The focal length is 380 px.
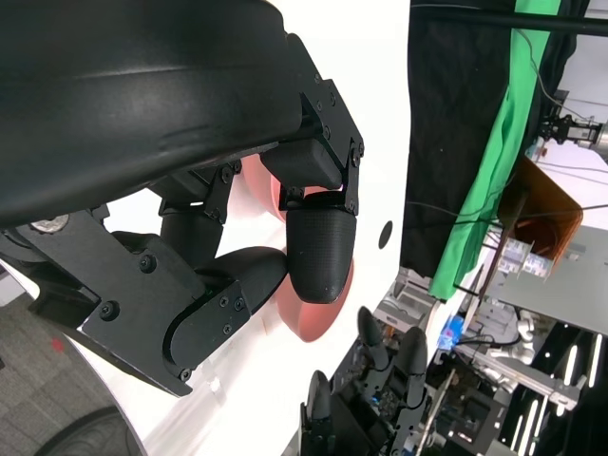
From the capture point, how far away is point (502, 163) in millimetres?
878

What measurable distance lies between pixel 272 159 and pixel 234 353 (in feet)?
1.152

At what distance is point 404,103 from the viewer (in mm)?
589

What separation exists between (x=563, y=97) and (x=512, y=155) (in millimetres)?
807

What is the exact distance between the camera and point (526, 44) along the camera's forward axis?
2.265ft

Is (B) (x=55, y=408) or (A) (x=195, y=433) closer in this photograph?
(A) (x=195, y=433)

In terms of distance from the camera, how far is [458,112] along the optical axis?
770mm

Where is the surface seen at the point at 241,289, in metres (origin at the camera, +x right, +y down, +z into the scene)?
(-0.020, 0.018, 0.110)

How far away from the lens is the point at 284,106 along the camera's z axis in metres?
0.091

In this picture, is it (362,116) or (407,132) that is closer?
(362,116)

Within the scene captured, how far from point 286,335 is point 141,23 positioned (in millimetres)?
489

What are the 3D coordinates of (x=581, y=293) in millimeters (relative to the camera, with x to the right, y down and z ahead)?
(881, 211, 1204)

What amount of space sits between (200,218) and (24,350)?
0.829 metres

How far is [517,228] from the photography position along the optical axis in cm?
101.3

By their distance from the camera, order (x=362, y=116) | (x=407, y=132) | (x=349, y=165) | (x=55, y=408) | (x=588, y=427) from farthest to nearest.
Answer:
(x=588, y=427)
(x=55, y=408)
(x=407, y=132)
(x=362, y=116)
(x=349, y=165)

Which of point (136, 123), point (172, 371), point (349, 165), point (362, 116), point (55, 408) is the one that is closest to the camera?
point (136, 123)

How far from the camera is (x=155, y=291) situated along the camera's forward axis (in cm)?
8.4

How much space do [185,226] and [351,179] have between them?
60 mm

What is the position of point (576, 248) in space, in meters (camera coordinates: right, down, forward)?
(0.930, 0.071, 1.299)

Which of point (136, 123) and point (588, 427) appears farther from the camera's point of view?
point (588, 427)

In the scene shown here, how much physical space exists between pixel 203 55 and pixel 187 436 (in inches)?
17.05

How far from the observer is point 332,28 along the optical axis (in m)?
0.375

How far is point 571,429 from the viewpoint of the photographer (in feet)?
9.979
